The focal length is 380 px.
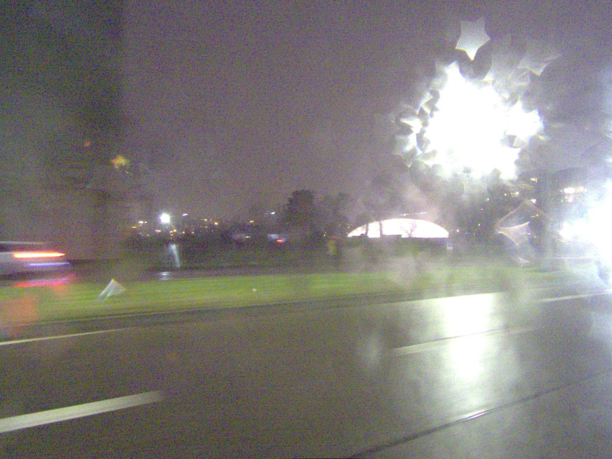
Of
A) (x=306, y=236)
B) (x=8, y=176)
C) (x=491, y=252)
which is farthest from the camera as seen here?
(x=306, y=236)

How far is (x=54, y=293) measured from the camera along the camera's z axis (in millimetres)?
8141

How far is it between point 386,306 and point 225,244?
44107 mm

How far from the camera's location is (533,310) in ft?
23.7

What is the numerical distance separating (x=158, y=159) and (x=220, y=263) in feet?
20.3

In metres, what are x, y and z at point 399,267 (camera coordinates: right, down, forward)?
(3.49, 1.37, 13.76)

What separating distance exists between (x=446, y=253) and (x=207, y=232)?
30.4m

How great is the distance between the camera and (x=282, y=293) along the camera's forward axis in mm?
7866

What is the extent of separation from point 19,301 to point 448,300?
28.2 ft

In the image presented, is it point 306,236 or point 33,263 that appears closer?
point 33,263

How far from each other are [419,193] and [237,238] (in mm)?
30013

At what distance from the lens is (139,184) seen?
65.3 feet

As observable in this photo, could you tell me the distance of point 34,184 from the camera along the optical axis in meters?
24.2

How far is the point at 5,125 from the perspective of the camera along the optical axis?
77.4ft

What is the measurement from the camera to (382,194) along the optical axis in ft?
96.7

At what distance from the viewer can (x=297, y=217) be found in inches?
964

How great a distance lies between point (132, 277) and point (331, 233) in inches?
932

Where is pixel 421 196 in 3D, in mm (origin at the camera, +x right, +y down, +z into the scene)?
(9099, -2501, 28982)

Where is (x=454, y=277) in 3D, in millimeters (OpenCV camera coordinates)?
(4481, 1398, 11025)

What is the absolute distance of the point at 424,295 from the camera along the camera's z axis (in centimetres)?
889

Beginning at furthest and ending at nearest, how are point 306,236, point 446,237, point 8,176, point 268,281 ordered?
point 306,236 → point 446,237 → point 8,176 → point 268,281

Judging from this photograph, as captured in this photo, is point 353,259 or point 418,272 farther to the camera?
point 353,259

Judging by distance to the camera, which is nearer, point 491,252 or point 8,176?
point 8,176
